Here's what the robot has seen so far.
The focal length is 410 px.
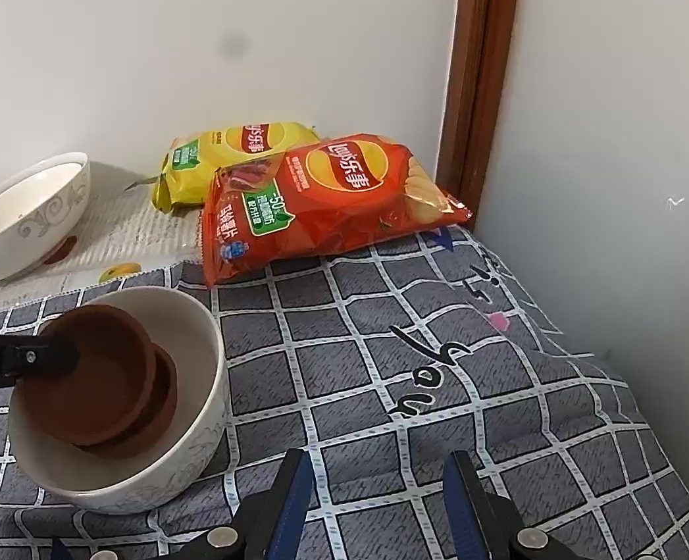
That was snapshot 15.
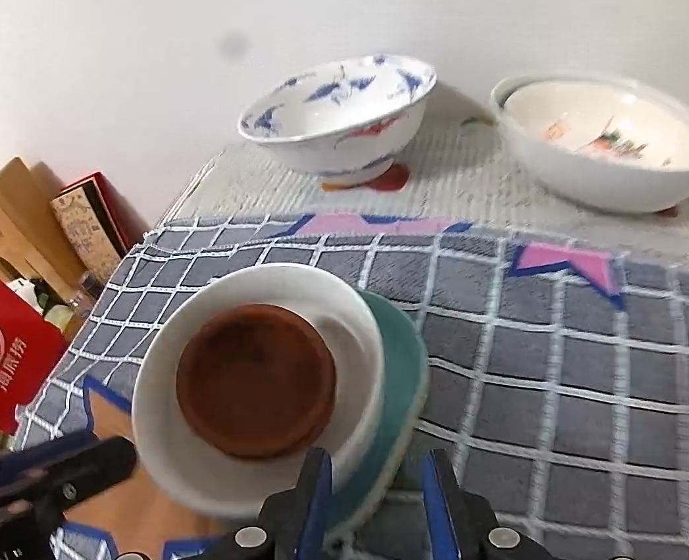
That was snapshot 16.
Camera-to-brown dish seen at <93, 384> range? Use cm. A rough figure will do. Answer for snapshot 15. 17 cm
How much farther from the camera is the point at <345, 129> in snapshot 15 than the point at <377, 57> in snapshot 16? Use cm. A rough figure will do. 12 cm
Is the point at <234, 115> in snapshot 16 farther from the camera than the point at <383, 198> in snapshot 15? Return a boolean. True
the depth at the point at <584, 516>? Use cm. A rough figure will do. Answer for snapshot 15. 15 cm
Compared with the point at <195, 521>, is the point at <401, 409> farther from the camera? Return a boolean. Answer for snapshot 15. True
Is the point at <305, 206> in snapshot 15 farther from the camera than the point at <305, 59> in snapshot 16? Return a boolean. False
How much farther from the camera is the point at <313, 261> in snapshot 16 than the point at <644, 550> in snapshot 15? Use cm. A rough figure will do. 16 cm
